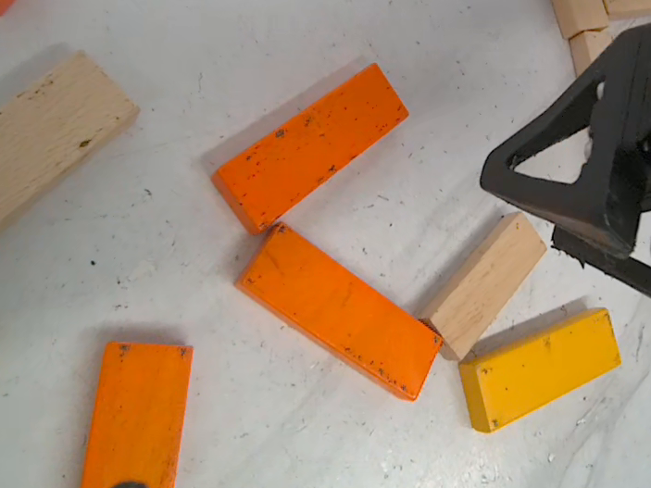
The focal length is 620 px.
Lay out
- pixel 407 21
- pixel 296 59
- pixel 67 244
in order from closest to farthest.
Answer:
pixel 67 244, pixel 296 59, pixel 407 21

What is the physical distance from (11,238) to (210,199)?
0.07 metres

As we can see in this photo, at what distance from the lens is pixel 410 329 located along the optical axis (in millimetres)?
279

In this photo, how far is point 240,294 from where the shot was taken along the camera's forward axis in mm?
269

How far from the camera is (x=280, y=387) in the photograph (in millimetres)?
271

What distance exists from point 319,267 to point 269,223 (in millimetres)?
27

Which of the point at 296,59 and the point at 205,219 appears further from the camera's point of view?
the point at 296,59

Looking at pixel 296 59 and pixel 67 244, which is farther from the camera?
pixel 296 59

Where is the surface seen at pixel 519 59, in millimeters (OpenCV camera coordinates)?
(113, -100, 338)

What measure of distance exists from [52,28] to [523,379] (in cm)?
24.7

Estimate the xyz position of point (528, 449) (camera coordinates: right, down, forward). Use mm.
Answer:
(103, 94, 312)

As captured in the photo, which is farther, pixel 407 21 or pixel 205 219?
pixel 407 21

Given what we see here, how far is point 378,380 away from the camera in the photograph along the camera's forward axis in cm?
27.5

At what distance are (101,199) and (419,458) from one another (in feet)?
0.55

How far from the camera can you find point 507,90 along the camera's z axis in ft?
1.09

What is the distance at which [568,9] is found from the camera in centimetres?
34.1

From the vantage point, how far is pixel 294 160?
0.880ft

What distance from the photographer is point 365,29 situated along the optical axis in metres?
0.30

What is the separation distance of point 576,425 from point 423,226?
0.13 meters

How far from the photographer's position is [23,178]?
23.3 cm

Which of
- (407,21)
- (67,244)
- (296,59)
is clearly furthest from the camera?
(407,21)

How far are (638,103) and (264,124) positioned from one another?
16.2 cm

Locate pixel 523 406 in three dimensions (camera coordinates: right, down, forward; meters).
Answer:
(0.096, 0.072, 0.296)
